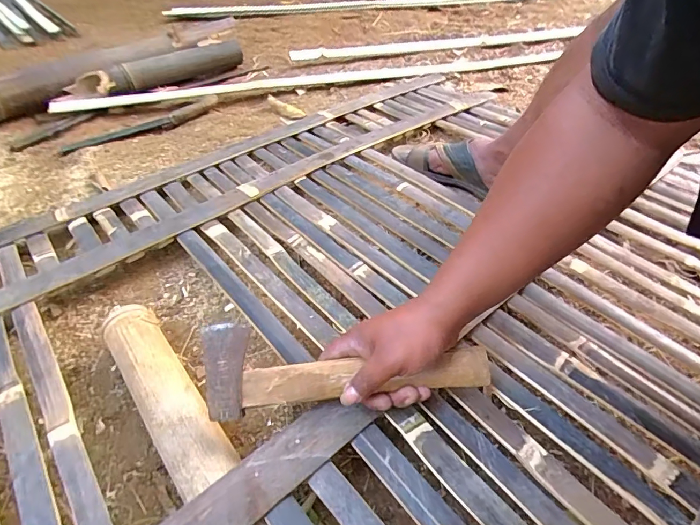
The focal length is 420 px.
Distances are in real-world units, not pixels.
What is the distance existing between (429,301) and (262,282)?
252 millimetres

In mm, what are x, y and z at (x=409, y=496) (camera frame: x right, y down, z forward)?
(52, 204, 363)

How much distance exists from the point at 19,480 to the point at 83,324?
223 millimetres

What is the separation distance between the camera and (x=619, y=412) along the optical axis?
41.6cm

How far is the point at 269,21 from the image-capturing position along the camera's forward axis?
5.045 feet

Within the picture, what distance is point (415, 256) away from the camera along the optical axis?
0.582m

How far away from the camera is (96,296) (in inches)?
23.44

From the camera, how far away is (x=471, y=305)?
0.371m

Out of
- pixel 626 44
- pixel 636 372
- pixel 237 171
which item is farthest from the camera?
pixel 237 171

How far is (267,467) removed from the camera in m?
0.371

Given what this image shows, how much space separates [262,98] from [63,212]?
55.4 cm

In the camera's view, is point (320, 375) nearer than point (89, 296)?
Yes

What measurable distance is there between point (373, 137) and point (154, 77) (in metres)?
0.594

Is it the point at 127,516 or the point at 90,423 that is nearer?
the point at 127,516

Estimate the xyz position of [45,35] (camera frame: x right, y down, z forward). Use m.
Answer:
(-0.984, -0.734, 1.344)

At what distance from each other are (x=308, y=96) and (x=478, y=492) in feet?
3.120

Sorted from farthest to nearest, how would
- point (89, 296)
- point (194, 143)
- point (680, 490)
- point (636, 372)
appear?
point (194, 143) → point (89, 296) → point (636, 372) → point (680, 490)

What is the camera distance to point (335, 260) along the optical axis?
0.588 meters

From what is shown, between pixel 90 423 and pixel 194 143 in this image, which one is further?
pixel 194 143

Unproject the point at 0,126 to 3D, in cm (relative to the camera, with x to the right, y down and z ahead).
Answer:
(-75.7, -29.5, 90.0)

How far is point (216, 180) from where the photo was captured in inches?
29.40

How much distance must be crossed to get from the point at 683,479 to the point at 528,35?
4.665 feet

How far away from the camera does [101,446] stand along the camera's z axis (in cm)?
45.0
